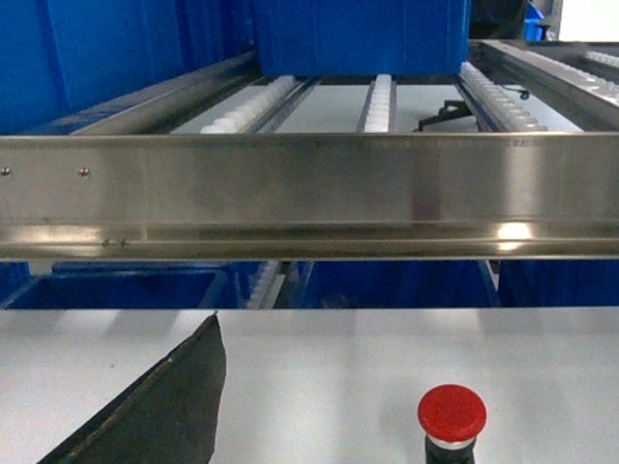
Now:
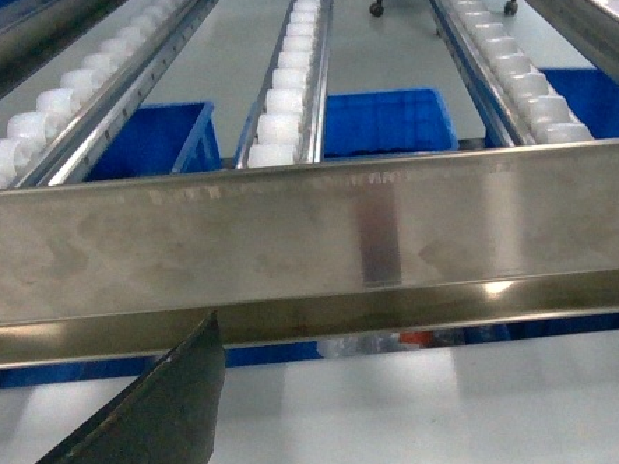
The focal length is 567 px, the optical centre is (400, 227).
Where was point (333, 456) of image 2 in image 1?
[389, 359]
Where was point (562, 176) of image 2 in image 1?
[545, 149]
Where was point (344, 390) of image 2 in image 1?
[398, 325]
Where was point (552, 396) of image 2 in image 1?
[548, 337]
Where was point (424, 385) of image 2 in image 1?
[455, 325]
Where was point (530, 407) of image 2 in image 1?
[531, 341]
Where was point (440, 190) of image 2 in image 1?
[474, 152]
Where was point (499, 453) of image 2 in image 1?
[507, 364]
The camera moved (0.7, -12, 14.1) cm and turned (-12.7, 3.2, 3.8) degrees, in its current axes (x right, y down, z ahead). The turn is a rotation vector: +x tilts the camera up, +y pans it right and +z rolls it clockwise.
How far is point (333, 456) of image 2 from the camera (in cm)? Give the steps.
In image 1: (389, 359)
Lens distortion: small
Without the rotation = (389, 359) rotated by (12.7, -3.2, -3.8) degrees = (362, 233)
Disparity in y = 233 - 456 = -223 px
Pixels from centre = 233 - 227 = 6 px
Depth = (focal length * move down - pixels from centre * move ahead) / disparity = (567 * (-12) - 6 * 14.1) / (-223) = (-6804 - 84.6) / (-223) = -6888.6 / (-223) = 30.9 cm
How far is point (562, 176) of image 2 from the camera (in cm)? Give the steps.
In image 1: (545, 149)
Lens distortion: small
Without the rotation = (545, 149) rotated by (12.7, -3.2, -3.8) degrees = (509, 8)
Disparity in y = 8 - 176 = -168 px
Pixels from centre = 8 - 227 = -219 px
Depth = (focal length * move down - pixels from centre * move ahead) / disparity = (567 * (-12) - (-219) * 14.1) / (-168) = (-6804 - (-3087.9)) / (-168) = -3716.1 / (-168) = 22.1 cm
